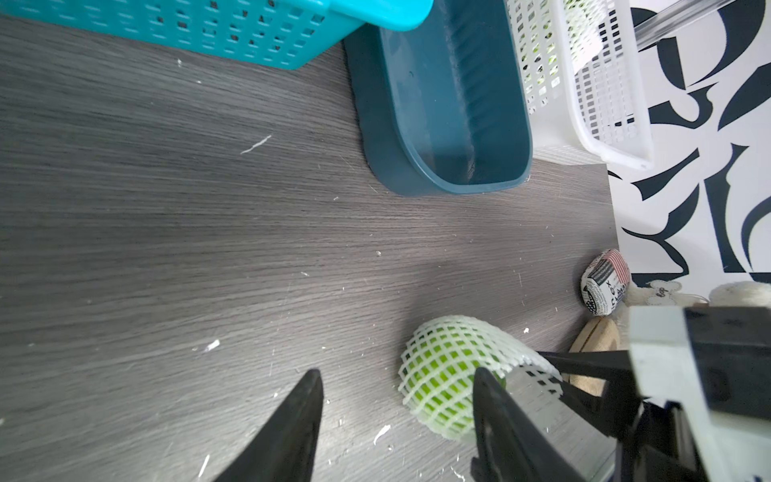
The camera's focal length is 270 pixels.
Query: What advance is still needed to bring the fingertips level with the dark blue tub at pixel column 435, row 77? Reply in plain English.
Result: Something like 25.6 cm.
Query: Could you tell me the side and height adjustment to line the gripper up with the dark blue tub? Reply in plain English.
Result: Go 4.5 cm right and 9.6 cm up.
